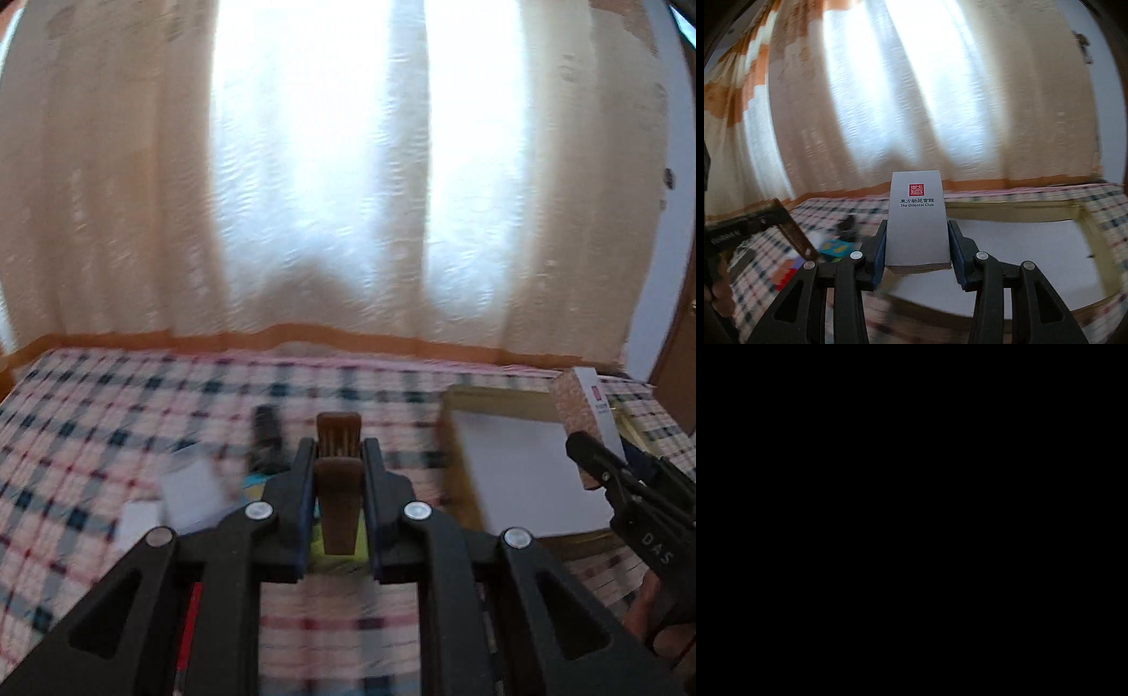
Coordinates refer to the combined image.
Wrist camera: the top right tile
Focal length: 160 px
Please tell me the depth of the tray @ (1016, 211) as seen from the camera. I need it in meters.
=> 0.243
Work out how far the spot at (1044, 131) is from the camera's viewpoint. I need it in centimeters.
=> 28.6
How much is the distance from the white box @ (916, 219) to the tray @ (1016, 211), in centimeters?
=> 22.2
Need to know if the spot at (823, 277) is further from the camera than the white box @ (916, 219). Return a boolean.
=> false
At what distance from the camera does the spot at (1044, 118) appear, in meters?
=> 0.271
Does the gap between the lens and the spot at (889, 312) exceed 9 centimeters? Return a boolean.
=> true
